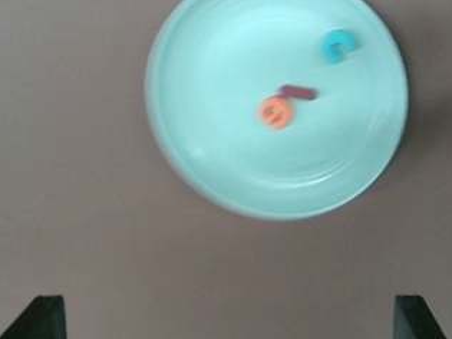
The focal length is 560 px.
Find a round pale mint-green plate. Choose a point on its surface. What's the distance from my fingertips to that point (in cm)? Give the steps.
Where the fingertips would meet: at (232, 307), depth ~ 16.4 cm
Round pale mint-green plate: at (241, 39), depth ~ 43.6 cm
Ahead = object depth - fingertip depth = 43.6 - 16.4 = 27.2 cm
Right of the fingertips ~ -0.9 cm
Down from the fingertips ~ -10.7 cm
Straight-line distance = sqrt(ahead**2 + right**2 + down**2) = sqrt(27.2**2 + (-0.9)**2 + (-10.7)**2) = 29.2 cm
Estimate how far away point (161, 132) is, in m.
0.446
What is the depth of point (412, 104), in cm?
42.9
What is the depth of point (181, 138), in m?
0.453
